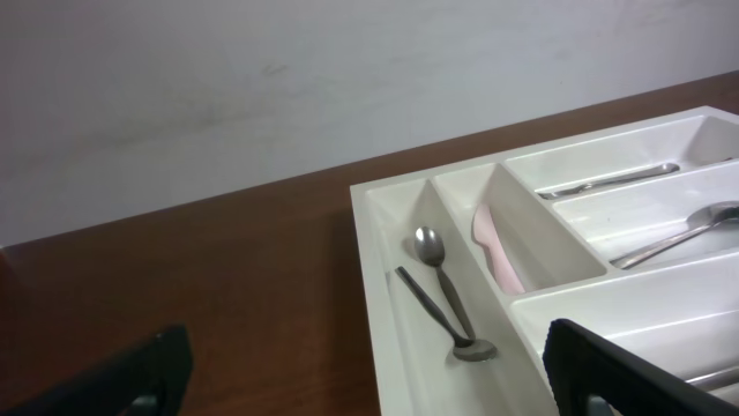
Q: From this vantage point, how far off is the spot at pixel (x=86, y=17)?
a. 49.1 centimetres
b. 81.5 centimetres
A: a
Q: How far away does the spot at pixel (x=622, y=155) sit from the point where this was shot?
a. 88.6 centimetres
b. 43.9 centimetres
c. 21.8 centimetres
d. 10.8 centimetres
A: b
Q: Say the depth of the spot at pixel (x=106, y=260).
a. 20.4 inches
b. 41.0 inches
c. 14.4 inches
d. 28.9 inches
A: a
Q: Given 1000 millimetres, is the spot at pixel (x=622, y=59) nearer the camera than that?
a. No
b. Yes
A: b
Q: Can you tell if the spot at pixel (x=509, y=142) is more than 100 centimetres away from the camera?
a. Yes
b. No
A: b
